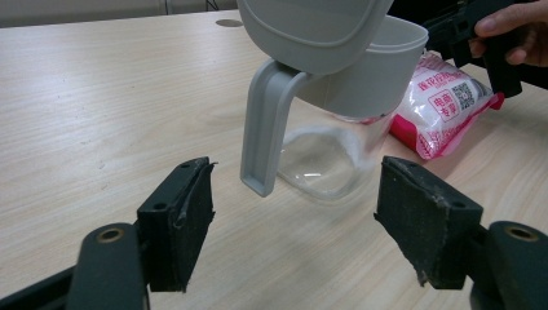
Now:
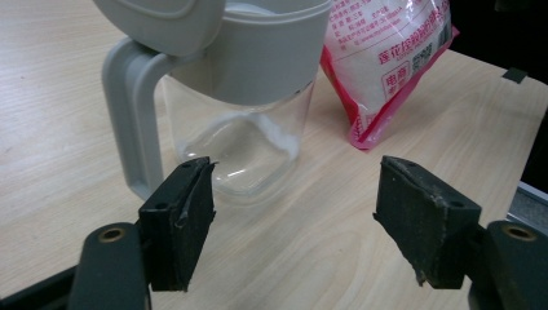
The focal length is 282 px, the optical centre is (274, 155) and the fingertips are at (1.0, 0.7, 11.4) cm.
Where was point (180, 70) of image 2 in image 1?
[301, 85]
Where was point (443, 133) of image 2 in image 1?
[512, 158]
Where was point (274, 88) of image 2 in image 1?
[374, 104]
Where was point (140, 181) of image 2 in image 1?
[250, 175]
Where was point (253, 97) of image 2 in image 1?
[357, 110]
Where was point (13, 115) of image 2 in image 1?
[126, 118]
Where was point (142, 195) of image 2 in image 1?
[255, 188]
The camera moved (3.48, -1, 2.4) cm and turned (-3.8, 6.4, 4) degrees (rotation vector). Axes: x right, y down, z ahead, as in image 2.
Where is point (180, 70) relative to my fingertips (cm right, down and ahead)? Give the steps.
Match in image 1: (301, 85)
Lens distortion: small
Without the rotation = (301, 85) rotated by (3.8, -6.4, -4) degrees = (264, 64)
Disparity in x = 264 - 180 = 84 px
Pixels from centre = 264 - 274 = -10 px
Depth = (focal length * move right - pixels from centre * move ahead) / disparity = (282 * 3.48 - (-10) * 2.4) / 84 = (981.36 - (-24)) / 84 = 1005.36 / 84 = 12.0 cm
Right of the camera = (x - centre x) * depth / focal length = (180 - 274) * 12.0 / 282 = -4.0 cm
Down from the camera = (y - centre y) * depth / focal length = (70 - 155) * 12.0 / 282 = -3.6 cm
From the fingertips = (right, down, depth) - fingertips = (-4.0, -3.6, 12.0) - (1.0, 0.7, 11.4) = (-5.0, -4.3, 0.6) cm
If I closed now, would that point be between the fingertips? no
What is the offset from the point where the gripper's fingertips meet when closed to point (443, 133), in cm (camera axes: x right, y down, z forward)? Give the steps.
Match in image 1: (512, 158)
Lens distortion: small, but the shift is too small to rely on once the turn is undone
Depth by eye ~ 25.6 cm
Right of the camera ~ 15.6 cm
Down from the camera ~ -2.0 cm
From the fingertips = (right, down, depth) - fingertips = (15.6, -2.0, 25.6) - (1.0, 0.7, 11.4) = (14.6, -2.7, 14.2) cm
If I closed now, would that point be between the fingertips? no
